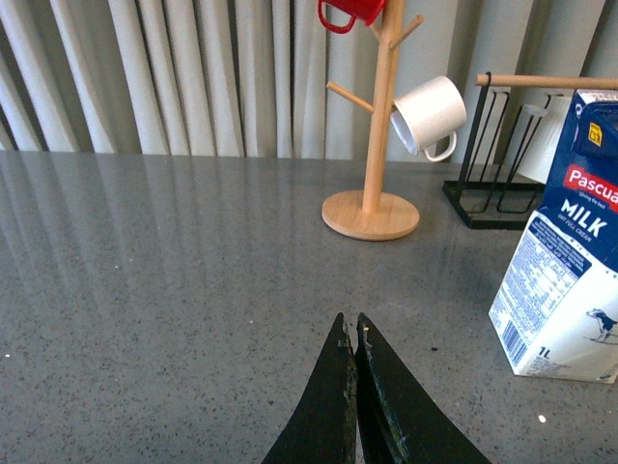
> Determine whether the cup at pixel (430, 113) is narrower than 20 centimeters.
yes
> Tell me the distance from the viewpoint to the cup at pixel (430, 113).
approx. 42.6 centimeters
